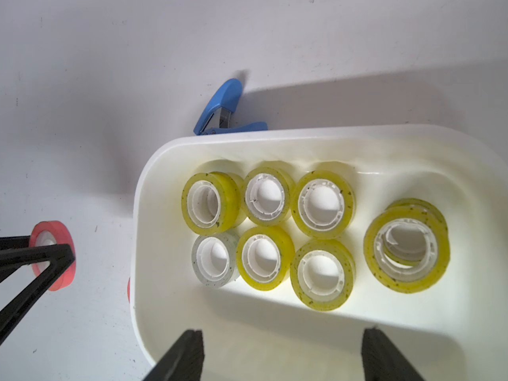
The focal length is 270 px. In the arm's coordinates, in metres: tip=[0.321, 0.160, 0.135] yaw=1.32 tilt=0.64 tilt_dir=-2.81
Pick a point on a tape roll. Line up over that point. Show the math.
Tape roll: pixel (322, 269)
Spot straight below the gripper: (338, 273)
Gap right in the image ≈ -0.015 m
Gap up in the image ≈ -0.001 m
Image right, in the arm's axes = (cos(yaw), sin(yaw)) = (cos(1.32), sin(1.32)) = (0.248, 0.969)
Image up, in the arm's axes = (-sin(yaw), cos(yaw)) = (-0.969, 0.248)
Move = gap right · image right + gap up · image up = -0.015 · (0.248, 0.969) + (-0.001) · (-0.969, 0.248) = (-0.003, -0.015) m
Target = tip + move = (0.321, 0.160) + (-0.003, -0.015) = (0.318, 0.145) m
Length of the move = √((-0.003)² + (-0.015)²) = 0.015 m
Already lined up (within 0.02 m)? 0.015 < 0.02, so yes
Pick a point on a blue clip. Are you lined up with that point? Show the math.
Blue clip: pixel (214, 119)
Spot straight below the gripper: (338, 273)
Gap right in the image ≈ -0.109 m
Gap up in the image ≈ 0.120 m
Image right, in the arm's axes = (cos(yaw), sin(yaw)) = (cos(1.32), sin(1.32)) = (0.248, 0.969)
Image up, in the arm's axes = (-sin(yaw), cos(yaw)) = (-0.969, 0.248)
Move = gap right · image right + gap up · image up = -0.109 · (0.248, 0.969) + 0.120 · (-0.969, 0.248) = (-0.143, -0.076) m
Target = tip + move = (0.321, 0.160) + (-0.143, -0.076) = (0.178, 0.084) m
Length of the move = √((-0.143)² + (-0.076)²) = 0.162 m
Lined up (within 0.02 m)? 0.162 ≥ 0.02, so no
